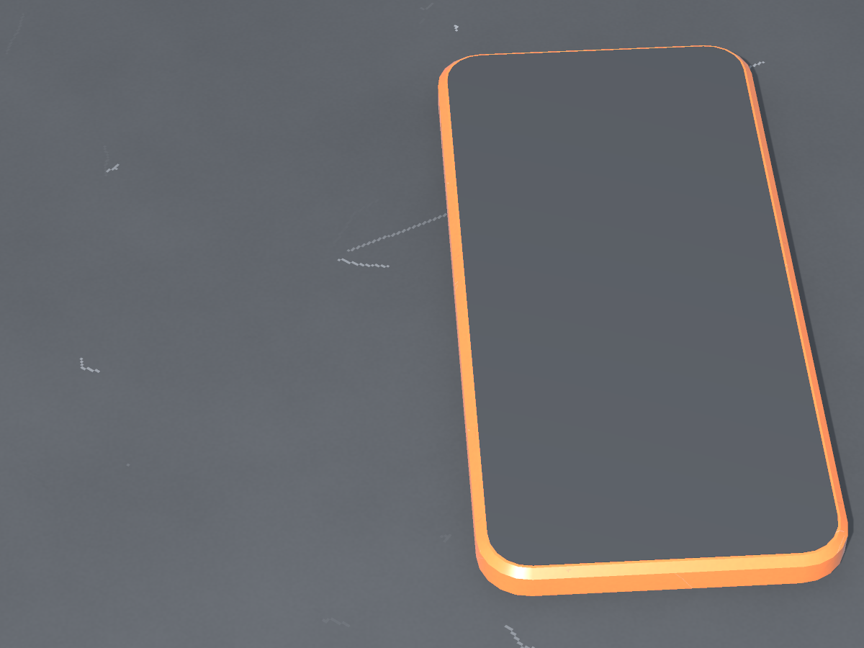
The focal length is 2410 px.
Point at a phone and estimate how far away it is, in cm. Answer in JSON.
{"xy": [630, 327], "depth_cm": 47.0}
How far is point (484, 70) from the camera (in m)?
0.52
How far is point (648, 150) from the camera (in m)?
0.50
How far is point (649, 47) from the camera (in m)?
0.53
